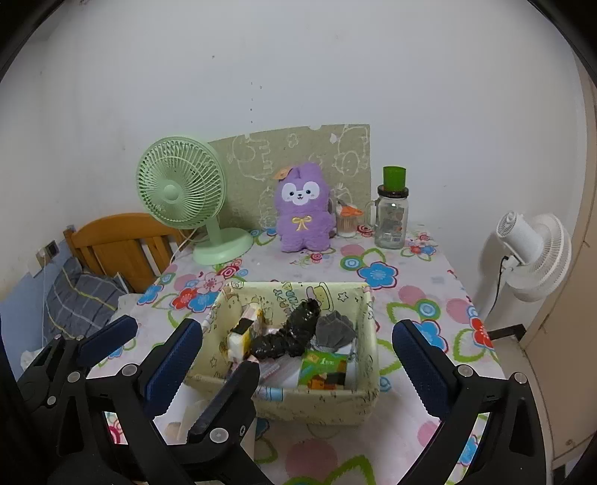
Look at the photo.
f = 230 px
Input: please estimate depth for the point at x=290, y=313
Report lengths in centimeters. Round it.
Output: 29
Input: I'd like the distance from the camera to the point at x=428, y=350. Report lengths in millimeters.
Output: 79
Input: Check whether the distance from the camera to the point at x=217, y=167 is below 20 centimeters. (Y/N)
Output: N
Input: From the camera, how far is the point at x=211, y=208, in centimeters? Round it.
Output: 46
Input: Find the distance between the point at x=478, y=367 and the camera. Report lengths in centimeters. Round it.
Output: 22
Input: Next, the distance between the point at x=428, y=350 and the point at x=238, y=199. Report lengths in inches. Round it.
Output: 25
